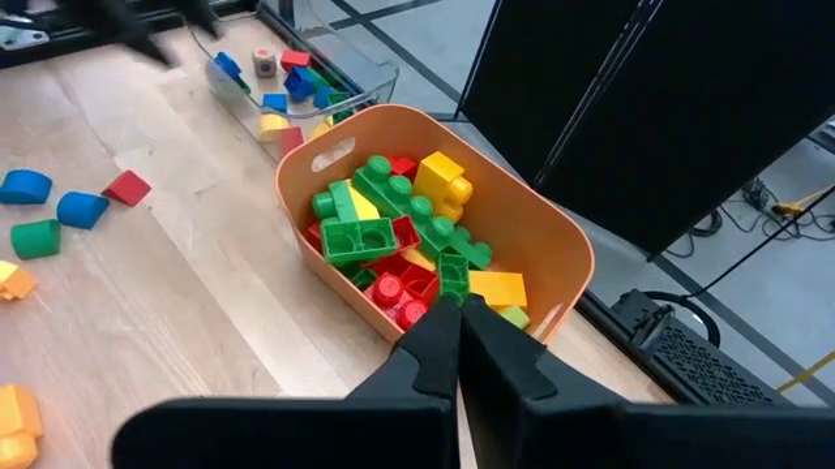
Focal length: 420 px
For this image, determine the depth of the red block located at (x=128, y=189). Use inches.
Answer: ~18.0 in
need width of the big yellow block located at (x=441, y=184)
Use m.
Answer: ~0.061 m
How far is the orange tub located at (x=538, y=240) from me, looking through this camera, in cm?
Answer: ~42.9 cm
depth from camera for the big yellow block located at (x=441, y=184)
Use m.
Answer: ~0.440 m
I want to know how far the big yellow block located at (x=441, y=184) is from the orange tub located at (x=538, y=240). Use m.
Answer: ~0.115 m
